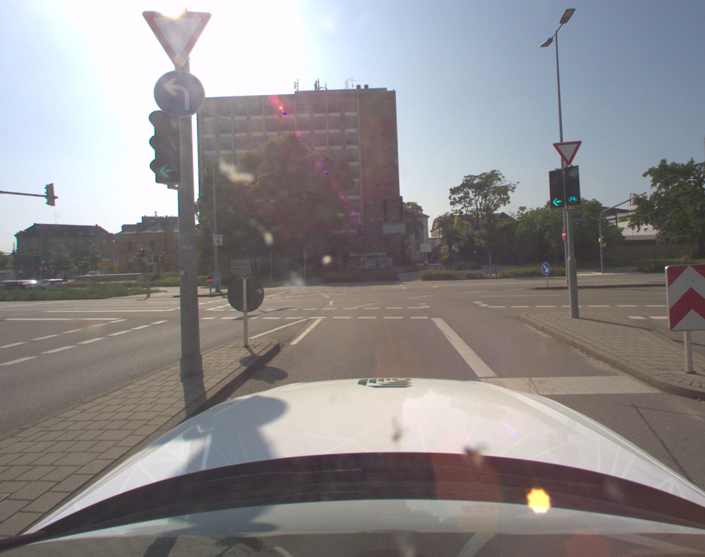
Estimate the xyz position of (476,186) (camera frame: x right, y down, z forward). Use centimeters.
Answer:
(2203, -1594, 5504)

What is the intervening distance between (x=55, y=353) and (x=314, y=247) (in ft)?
123

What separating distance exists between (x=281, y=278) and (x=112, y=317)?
3024 cm

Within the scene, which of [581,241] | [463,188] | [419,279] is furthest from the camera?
[463,188]

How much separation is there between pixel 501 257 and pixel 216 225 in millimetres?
40541

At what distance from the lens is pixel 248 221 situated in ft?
133

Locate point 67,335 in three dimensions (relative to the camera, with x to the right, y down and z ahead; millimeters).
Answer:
(-7126, 1369, 9023)

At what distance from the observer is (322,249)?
4383 cm

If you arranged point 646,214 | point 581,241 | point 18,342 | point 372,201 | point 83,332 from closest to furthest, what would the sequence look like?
point 18,342
point 83,332
point 581,241
point 646,214
point 372,201

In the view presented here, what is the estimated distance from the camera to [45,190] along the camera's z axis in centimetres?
1813

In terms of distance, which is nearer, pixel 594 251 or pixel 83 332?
pixel 83 332

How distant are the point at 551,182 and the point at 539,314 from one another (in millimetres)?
2902

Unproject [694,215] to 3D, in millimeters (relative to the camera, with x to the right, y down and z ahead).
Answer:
(35186, -6312, 30275)

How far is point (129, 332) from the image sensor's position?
8773mm

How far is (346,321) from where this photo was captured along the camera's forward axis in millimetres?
8249

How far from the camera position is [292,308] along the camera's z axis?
1167 cm

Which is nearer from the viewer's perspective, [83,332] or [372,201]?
[83,332]

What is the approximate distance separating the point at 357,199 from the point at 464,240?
24363 millimetres

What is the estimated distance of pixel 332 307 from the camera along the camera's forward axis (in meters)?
11.3

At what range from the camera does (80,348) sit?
7.18m

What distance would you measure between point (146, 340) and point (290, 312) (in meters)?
4.02

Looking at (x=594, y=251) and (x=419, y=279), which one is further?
(x=594, y=251)

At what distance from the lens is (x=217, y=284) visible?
894 inches
